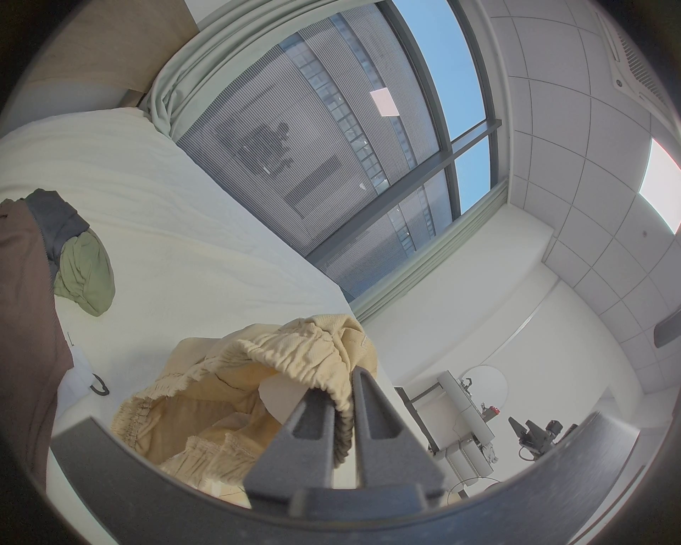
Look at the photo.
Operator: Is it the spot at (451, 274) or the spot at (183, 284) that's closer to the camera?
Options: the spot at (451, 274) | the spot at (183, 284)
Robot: the spot at (183, 284)
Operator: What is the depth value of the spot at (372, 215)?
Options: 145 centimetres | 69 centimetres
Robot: 145 centimetres
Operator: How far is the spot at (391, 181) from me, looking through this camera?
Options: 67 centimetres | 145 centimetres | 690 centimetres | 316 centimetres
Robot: 145 centimetres
